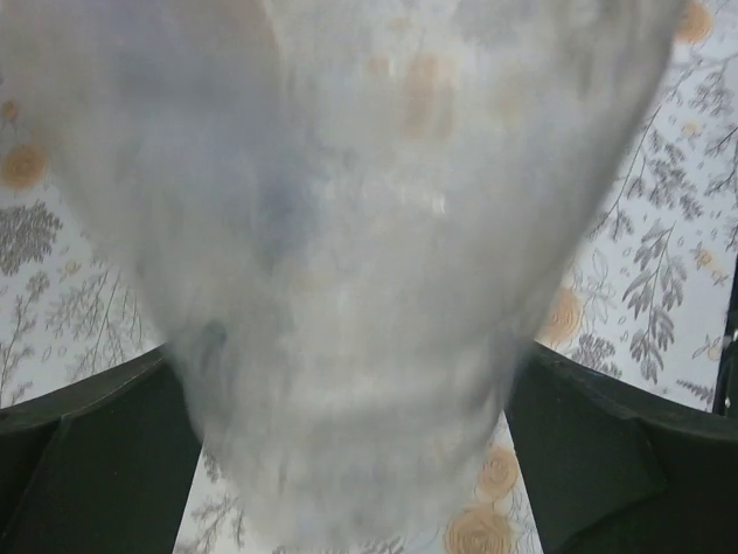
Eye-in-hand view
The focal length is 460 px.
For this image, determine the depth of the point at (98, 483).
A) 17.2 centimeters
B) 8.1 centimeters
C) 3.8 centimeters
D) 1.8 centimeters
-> B) 8.1 centimeters
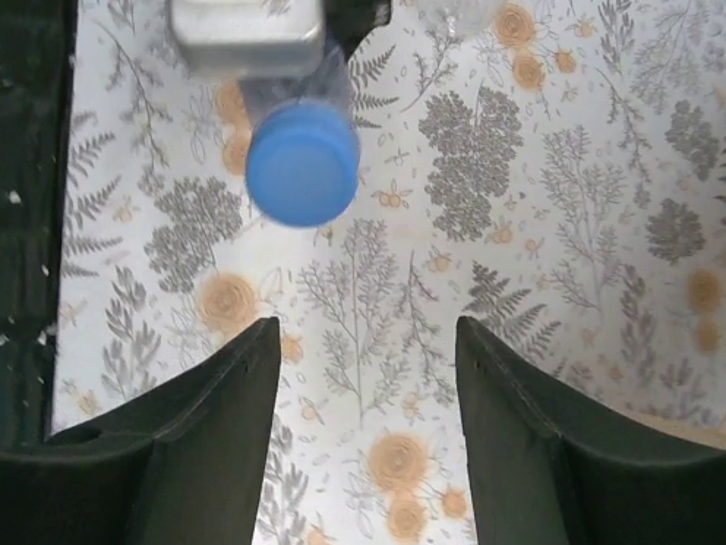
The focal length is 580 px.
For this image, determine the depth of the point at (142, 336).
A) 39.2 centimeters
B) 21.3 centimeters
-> A) 39.2 centimeters
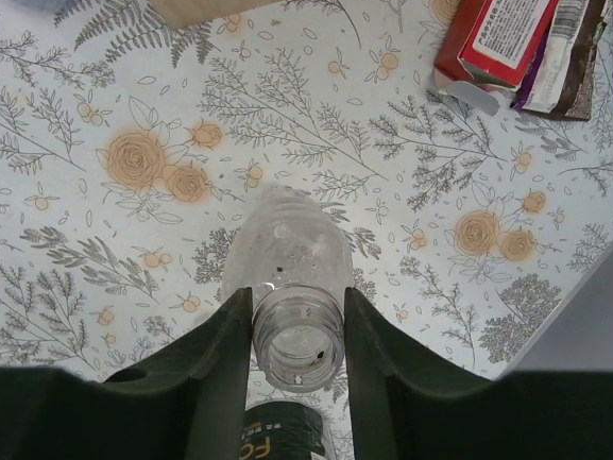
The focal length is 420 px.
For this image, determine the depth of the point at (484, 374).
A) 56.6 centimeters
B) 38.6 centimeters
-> B) 38.6 centimeters
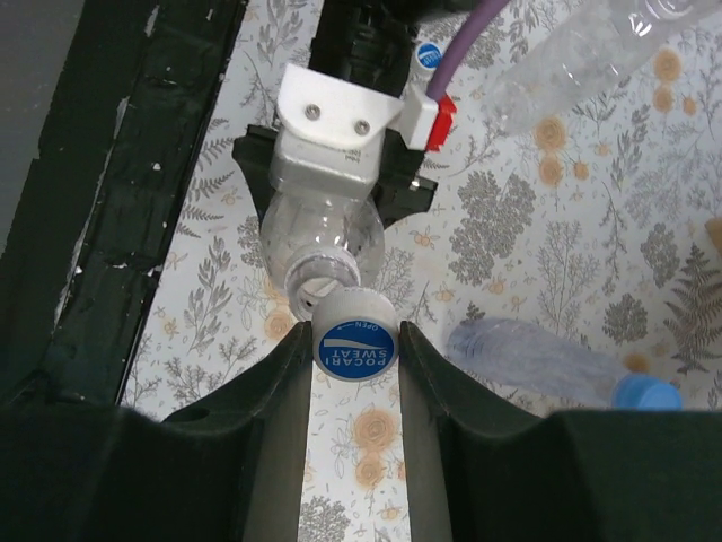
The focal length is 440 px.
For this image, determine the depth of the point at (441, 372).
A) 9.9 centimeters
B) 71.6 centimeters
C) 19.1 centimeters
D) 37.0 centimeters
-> A) 9.9 centimeters
